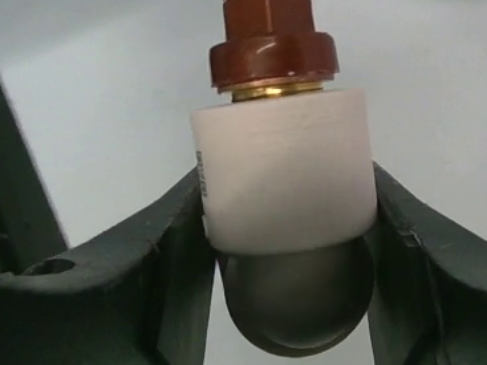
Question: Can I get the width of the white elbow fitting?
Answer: 1.4 in or so.

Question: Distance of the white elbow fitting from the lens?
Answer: 3.9 in from the camera.

